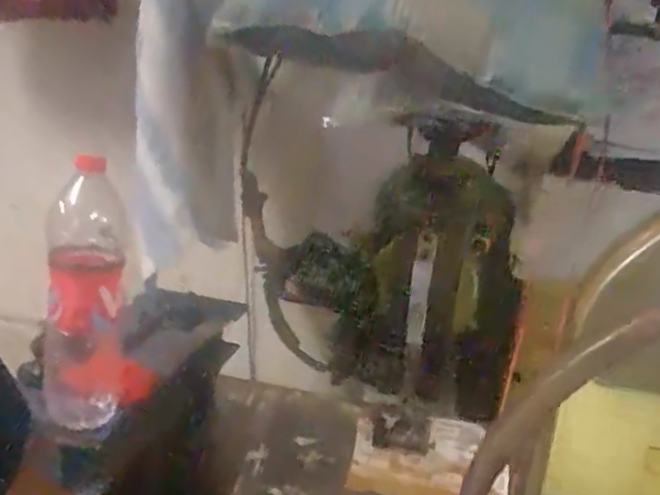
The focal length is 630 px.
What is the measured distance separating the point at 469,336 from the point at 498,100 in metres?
0.387

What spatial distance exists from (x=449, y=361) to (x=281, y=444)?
0.272 meters

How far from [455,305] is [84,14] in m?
0.914

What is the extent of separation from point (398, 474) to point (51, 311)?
1.662ft

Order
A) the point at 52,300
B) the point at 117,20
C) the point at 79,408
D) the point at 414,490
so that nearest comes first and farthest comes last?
the point at 52,300
the point at 79,408
the point at 414,490
the point at 117,20

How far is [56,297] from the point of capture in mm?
696

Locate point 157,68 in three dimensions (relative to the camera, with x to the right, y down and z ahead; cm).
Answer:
(-31.5, -32.8, 114.5)

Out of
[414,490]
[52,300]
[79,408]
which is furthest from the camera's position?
[414,490]

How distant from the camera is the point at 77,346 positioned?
2.315 feet

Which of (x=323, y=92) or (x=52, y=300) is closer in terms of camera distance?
(x=52, y=300)

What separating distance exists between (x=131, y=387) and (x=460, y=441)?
460mm

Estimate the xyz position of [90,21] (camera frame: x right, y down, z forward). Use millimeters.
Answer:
(-466, -440, 1221)

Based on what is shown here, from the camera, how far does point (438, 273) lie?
87.9 cm

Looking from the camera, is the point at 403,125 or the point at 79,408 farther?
the point at 403,125

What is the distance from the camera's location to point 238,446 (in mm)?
916

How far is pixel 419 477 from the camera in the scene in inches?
34.23

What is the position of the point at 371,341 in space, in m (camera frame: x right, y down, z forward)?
(0.062, 0.139, 0.926)

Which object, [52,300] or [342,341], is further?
[342,341]

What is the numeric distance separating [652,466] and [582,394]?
0.084 metres

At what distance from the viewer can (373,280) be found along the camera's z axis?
898 millimetres

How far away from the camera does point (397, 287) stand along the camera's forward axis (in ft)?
2.915

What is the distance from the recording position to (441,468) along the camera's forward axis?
86.8cm

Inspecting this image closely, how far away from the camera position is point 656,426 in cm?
57.4
